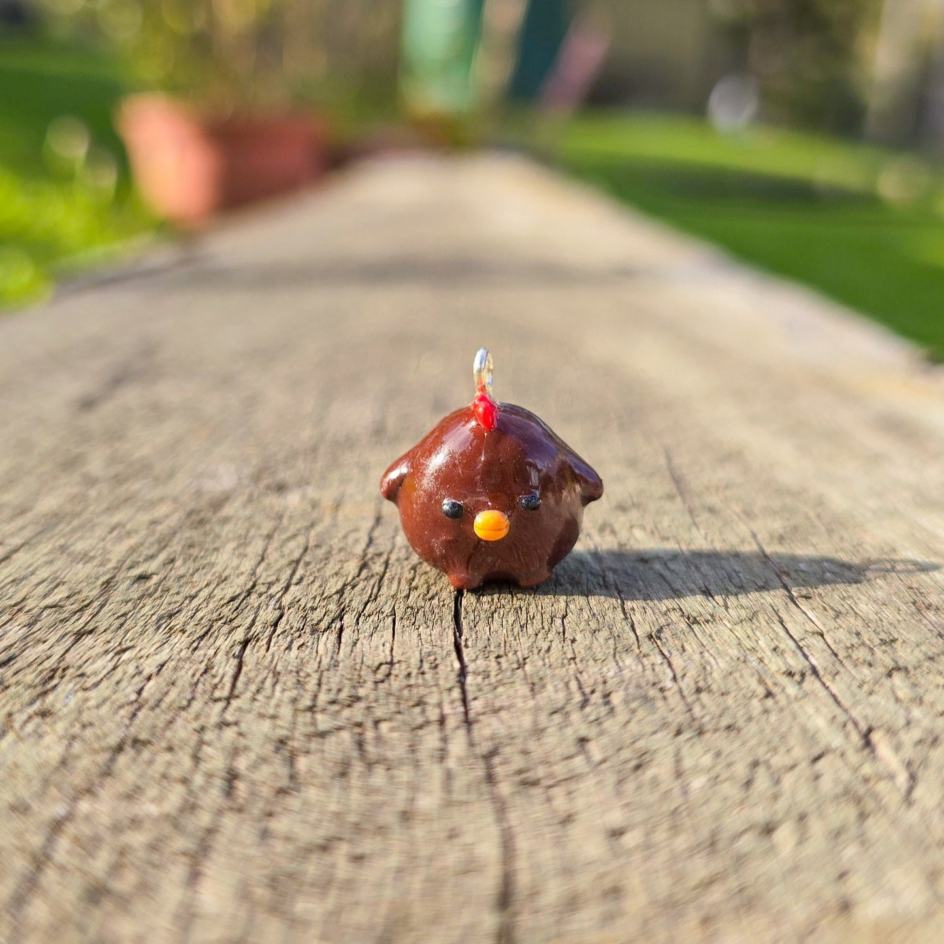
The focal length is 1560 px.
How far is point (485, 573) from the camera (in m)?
0.936
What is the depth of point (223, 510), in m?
1.027
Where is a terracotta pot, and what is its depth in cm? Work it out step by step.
Location: (215, 157)
Edges: (129, 153), (326, 161)
Size in pixels = √((326 - 129)² + (161 - 153)²) = 197 px
Actual size ≈ 30.0 cm
Distance from the camera = focal length · actual size / size in pixels = 1560 · 30.0 / 197 = 237.6 cm
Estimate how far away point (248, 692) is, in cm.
87.6
